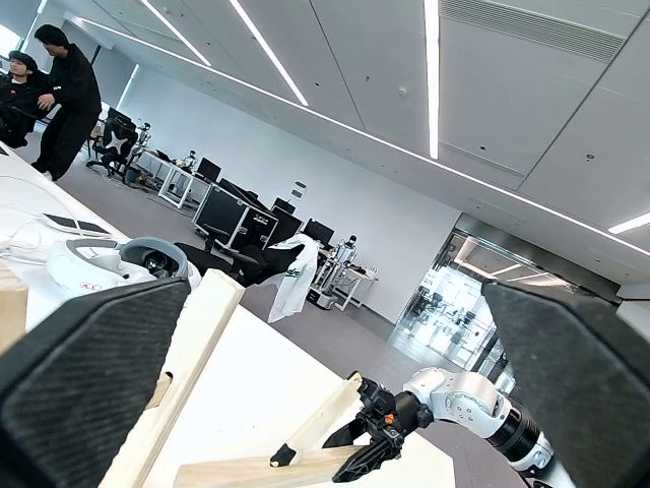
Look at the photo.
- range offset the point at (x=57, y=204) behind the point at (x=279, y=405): 35.7 cm
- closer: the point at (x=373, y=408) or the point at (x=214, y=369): The point at (x=373, y=408)
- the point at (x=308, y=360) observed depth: 78.5 cm
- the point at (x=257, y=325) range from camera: 81.8 cm
